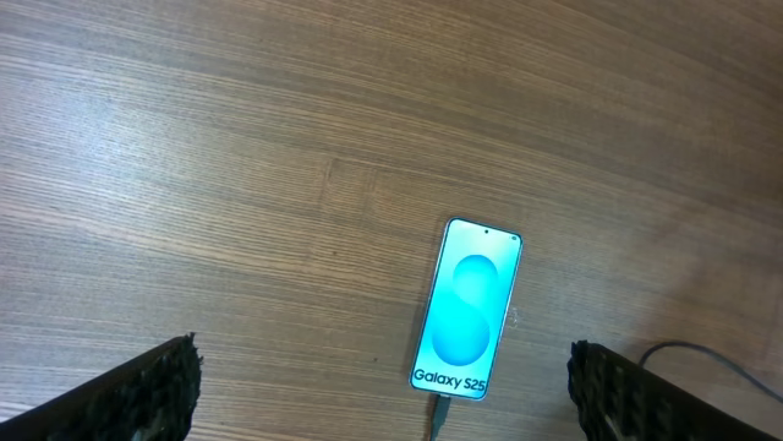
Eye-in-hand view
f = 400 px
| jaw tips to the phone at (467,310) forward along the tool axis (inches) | 7.7 |
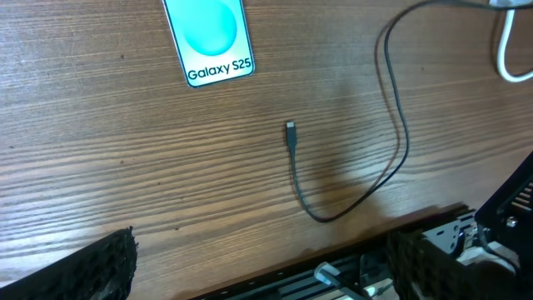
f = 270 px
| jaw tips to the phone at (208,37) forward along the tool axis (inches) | 8.1 |
